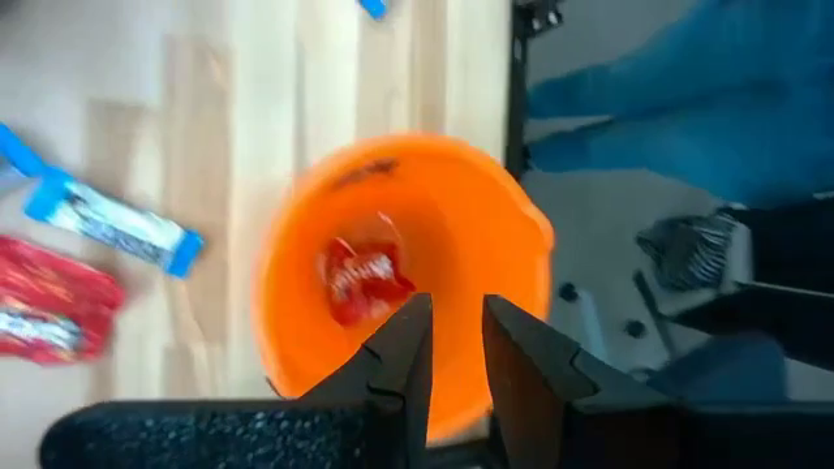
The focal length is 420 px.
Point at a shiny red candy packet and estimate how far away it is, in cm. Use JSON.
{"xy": [61, 298], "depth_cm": 26.3}
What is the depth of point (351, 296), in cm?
33.2
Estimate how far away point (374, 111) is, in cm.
34.1
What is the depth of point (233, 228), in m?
0.31
